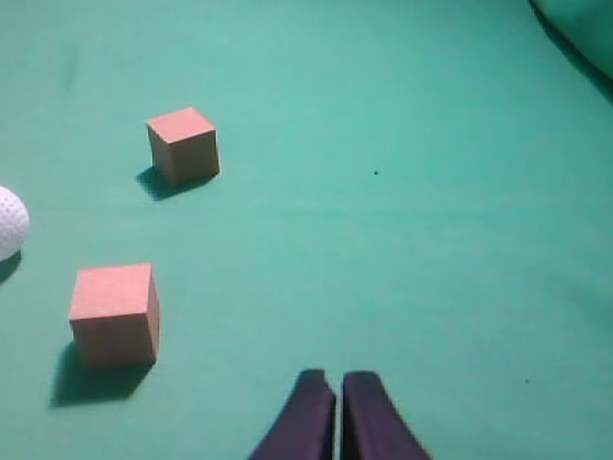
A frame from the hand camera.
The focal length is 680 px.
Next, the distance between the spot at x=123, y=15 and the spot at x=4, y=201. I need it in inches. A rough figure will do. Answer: 13 in
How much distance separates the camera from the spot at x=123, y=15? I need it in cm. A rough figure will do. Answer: 61 cm
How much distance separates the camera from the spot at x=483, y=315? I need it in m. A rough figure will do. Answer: 0.31 m
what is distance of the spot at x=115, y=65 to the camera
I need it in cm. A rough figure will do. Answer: 53 cm
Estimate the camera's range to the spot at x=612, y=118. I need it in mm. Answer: 450 mm
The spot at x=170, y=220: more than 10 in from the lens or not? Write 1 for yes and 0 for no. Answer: 1
